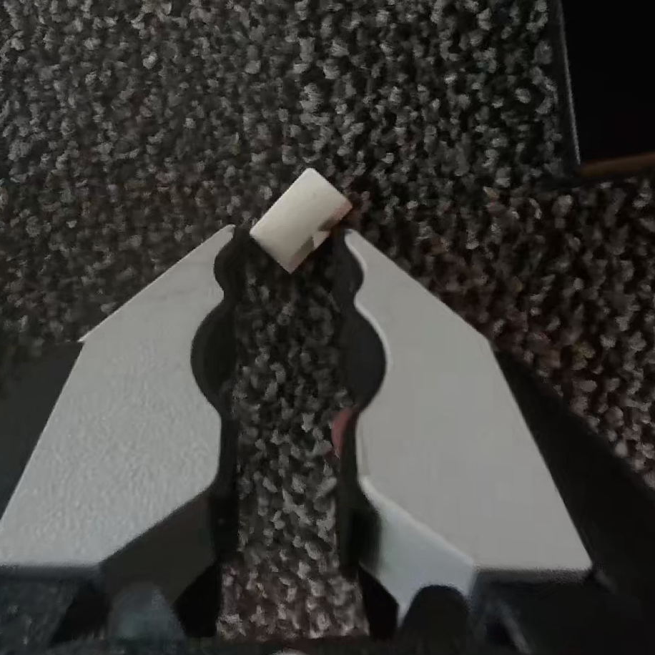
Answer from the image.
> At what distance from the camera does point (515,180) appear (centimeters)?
Approximately 15.6 cm
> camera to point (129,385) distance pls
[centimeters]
Approximately 8.6 cm
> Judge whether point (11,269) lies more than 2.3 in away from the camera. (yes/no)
Yes
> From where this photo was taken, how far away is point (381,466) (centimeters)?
Approximately 7.6 cm
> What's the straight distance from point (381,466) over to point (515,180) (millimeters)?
Approximately 108 mm
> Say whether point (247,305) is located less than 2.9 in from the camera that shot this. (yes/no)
No
